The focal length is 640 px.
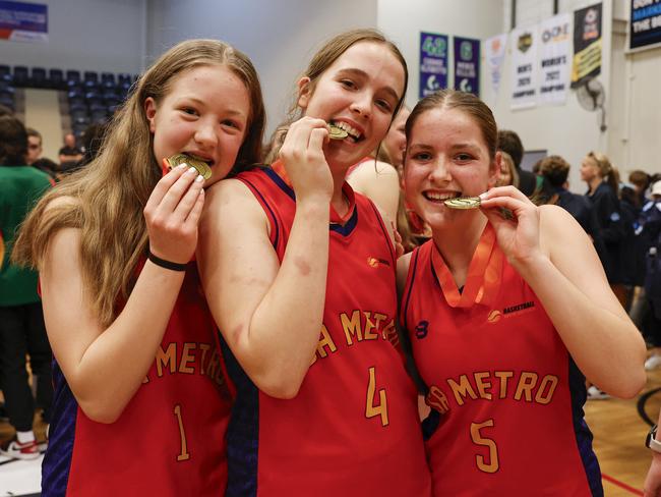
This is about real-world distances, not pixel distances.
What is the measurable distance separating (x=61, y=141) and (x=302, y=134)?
16372 mm

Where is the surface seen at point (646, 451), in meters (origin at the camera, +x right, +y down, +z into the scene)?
(1.98, 1.27, 4.05)

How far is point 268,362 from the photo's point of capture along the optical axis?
1157mm

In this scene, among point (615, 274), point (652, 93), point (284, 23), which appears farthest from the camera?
point (284, 23)

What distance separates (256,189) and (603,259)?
499 centimetres

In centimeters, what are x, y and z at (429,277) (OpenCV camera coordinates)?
(25, 7, 163)

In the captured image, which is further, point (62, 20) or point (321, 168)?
point (62, 20)

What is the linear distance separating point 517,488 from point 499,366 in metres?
0.27

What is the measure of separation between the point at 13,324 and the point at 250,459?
10.5ft

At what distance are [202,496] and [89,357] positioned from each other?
43 centimetres

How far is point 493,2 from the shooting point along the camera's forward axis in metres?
11.3

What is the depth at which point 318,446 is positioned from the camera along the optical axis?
129 cm

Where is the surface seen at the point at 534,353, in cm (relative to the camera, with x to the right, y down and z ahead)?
(47, 24, 147)

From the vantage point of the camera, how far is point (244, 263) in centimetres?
123

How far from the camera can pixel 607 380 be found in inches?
53.2

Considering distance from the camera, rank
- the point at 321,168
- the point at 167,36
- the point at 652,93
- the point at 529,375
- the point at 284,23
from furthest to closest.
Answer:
the point at 167,36
the point at 284,23
the point at 652,93
the point at 529,375
the point at 321,168

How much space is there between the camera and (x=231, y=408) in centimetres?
147

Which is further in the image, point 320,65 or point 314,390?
point 320,65

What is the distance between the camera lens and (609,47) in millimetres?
9562

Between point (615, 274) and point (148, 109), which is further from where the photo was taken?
point (615, 274)

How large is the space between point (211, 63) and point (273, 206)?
0.34 metres

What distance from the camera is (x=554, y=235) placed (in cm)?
147

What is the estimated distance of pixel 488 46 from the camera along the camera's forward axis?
37.2 feet
